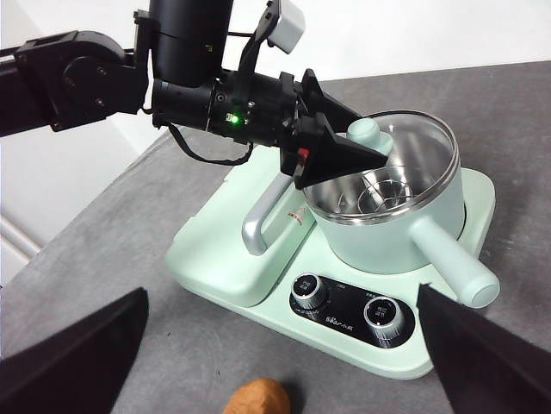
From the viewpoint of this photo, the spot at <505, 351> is 3.2 inches away.
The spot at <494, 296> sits 11.6 inches from the camera.
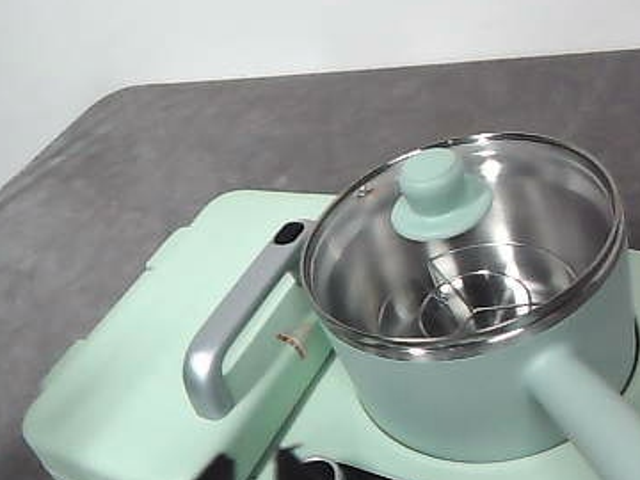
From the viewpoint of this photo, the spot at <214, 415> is 17.3 inches away.
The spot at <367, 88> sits 34.8 inches from the camera.
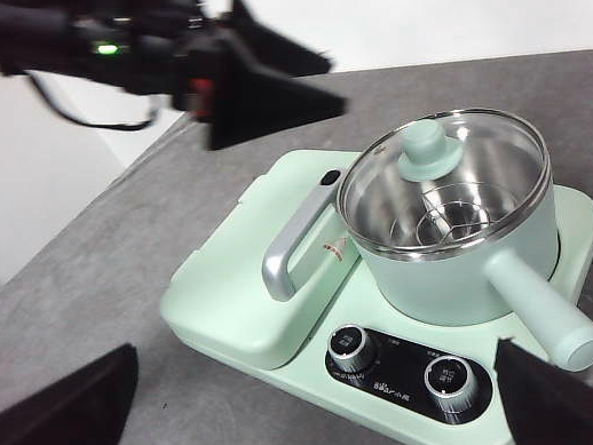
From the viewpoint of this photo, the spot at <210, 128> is 13.1 inches away.
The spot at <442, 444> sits 13.2 inches from the camera.
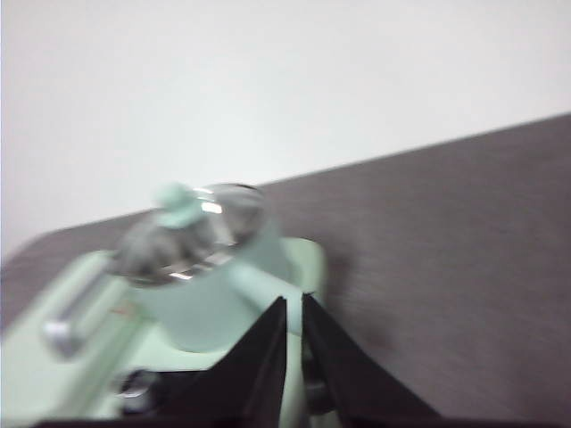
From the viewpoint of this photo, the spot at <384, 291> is 17.4 inches away.
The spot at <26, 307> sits 27.4 inches from the camera.
